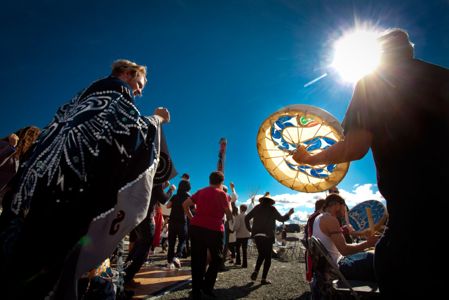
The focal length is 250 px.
Range to the person in white tank top near (338, 243)? Use a full sentence.
The scene depth at the person in white tank top near (338, 243) is 2.53 m.
Compute the depth of the blue jeans near (140, 248) in camera coordinates. Use a full sentence.
Relative to the camera, the blue jeans near (140, 248) sit at a depth of 2.92 m.
For this image, determine the depth of the black jacket near (264, 220). Use a full sentence.
Seen from the camera, the black jacket near (264, 220) lies at a depth of 4.48 m.
Can you tell me whether pixel (386, 45) or pixel (392, 233) is closer to the camera? Use a full sentence.
Checking pixel (386, 45) against pixel (392, 233), the one with less depth is pixel (392, 233).
What's the depth of pixel (361, 142) in this frame? Use a full sentence.
The range from the camera to pixel (361, 142) is 1.34 m.
Checking: how far is pixel (365, 122) from my camera right now? Use a full sentence.
The camera sees pixel (365, 122) at a depth of 1.35 m.
Find the real distance, not the image one, between the black jacket near (264, 220) and pixel (361, 142). Use a full sentence.
The estimated distance from pixel (361, 142) to the black jacket near (264, 220) is 3.39 m.
